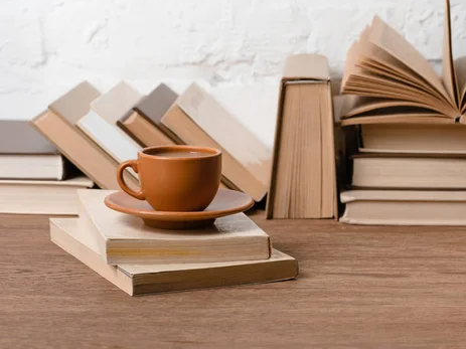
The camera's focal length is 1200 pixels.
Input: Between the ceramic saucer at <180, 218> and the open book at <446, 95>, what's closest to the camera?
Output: ceramic saucer
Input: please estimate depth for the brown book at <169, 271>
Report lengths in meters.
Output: 1.077
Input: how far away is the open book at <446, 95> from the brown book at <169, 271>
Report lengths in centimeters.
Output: 39.8
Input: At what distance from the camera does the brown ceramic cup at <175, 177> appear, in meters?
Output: 1.111
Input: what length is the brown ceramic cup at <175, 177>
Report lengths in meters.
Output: 0.095
